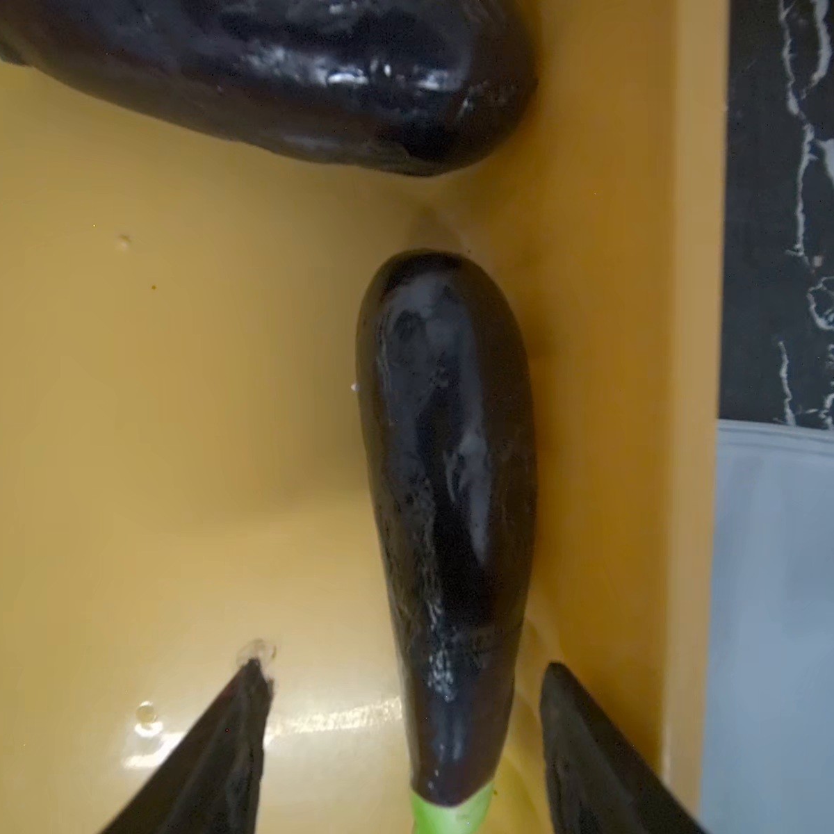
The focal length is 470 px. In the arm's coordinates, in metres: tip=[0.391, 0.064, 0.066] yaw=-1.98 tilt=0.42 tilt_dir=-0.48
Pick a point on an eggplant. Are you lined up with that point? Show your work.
Eggplant: at (443, 469)
Where the gripper would land: (408, 669)
Error right in the image ≈ 0.006 m
Error up in the image ≈ 0.042 m
Image right, in the arm's axes = (cos(yaw), sin(yaw)) = (cos(-1.98), sin(-1.98)) = (-0.398, -0.917)
Image up, in the arm's axes = (-sin(yaw), cos(yaw)) = (0.917, -0.398)
Move = error right · image right + error up · image up = 0.006 · (-0.398, -0.917) + 0.042 · (0.917, -0.398) = (0.036, -0.022) m
Goal = tip + move = (0.391, 0.064) + (0.036, -0.022) = (0.427, 0.042) m
Distance to move = √(0.036² + (-0.022)²) = 0.042 m
Lined up (within 0.02 m)? 0.042 ≥ 0.02, so no
